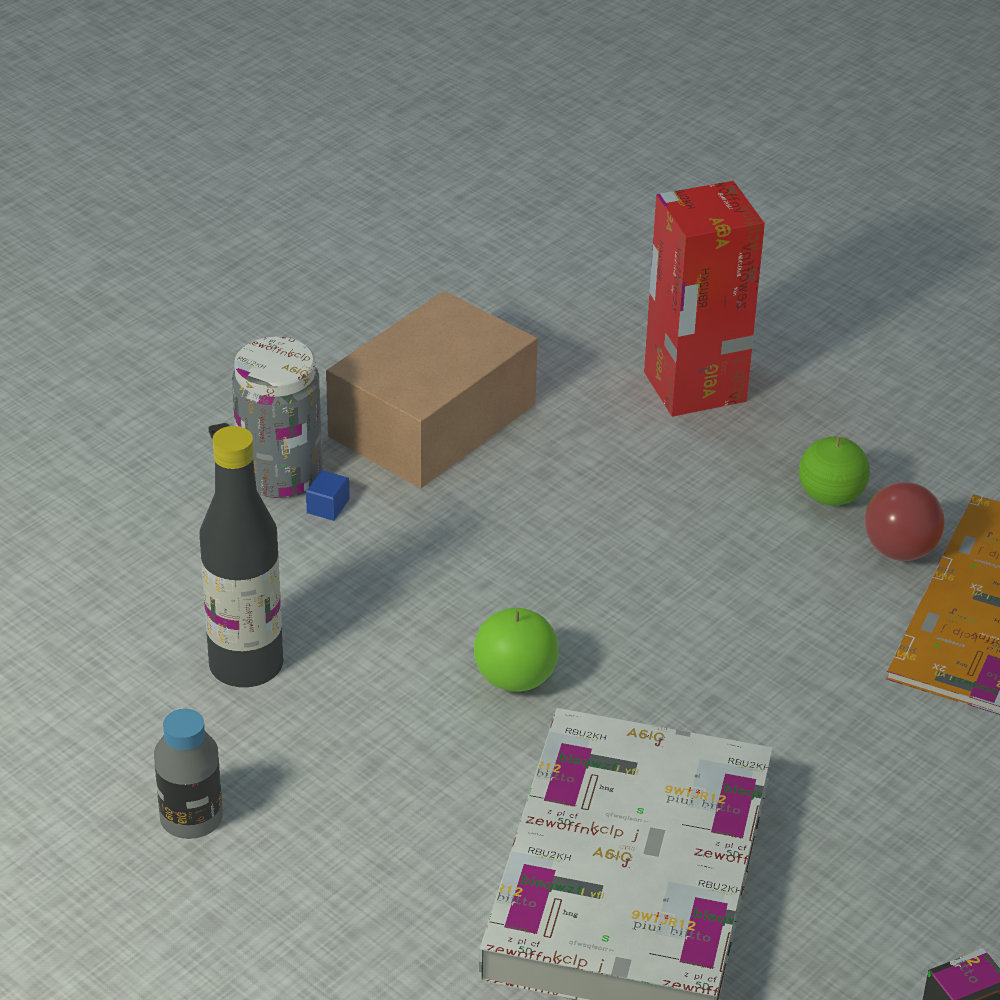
So how far is the block at <327, 495> from the point at <692, 262>?

0.37 metres

Say the depth of the block at <327, 495>.

2.24 metres

Checking: how far is the bottle at <188, 776> from my camera right now?

1.93 metres

Tell me the distance from the viewpoint to the box at <431, 388>.

2.27 metres

Is the point at <539, 676> less than 1 metre from the camera?

no

How far is the point at <347, 59> from where the picture was taken?

2.83 metres

